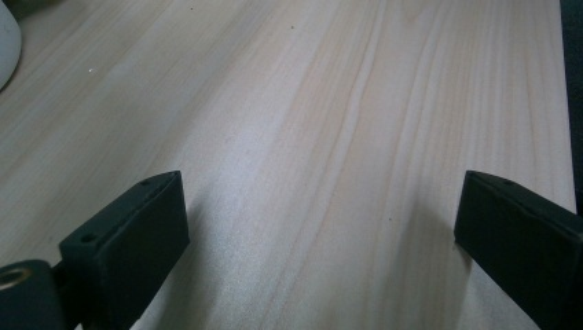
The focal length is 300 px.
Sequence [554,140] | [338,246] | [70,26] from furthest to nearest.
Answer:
1. [70,26]
2. [554,140]
3. [338,246]

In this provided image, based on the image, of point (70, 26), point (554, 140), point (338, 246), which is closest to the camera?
point (338, 246)

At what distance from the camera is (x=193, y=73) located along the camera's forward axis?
0.134 m

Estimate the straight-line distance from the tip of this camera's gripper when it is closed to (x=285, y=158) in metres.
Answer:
0.016

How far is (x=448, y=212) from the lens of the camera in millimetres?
106

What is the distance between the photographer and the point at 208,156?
11.4 centimetres

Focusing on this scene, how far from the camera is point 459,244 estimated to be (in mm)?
98

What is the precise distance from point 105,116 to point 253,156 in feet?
0.213

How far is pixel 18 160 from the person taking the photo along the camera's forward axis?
0.367 ft

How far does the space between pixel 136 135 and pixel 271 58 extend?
2.67 inches

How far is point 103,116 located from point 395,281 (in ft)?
0.418

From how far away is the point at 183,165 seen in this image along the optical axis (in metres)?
0.112

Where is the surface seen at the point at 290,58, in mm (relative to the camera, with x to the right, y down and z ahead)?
(0, -50, 139)

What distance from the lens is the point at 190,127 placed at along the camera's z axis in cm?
12.0

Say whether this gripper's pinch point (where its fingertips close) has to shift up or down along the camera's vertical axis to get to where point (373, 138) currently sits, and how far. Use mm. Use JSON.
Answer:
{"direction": "up", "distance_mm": 18}

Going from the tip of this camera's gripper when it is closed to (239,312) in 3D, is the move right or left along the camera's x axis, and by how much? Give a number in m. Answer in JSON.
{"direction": "left", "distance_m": 0.025}

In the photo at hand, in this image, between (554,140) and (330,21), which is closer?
(554,140)

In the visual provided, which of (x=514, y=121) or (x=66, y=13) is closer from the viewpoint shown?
(x=514, y=121)

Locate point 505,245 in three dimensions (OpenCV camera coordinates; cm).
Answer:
(5.0, 1.9, 6.9)

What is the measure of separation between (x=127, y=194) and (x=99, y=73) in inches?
3.63

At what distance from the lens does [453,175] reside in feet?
0.369

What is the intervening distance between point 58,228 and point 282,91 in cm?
9.7

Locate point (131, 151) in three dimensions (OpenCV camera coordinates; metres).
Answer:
(-0.062, -0.005, 0.115)

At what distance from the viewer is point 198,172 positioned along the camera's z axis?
0.111 meters

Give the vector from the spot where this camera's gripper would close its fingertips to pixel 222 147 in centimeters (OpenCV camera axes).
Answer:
(-3.7, -1.4, 0.3)

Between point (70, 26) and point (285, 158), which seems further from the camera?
point (70, 26)
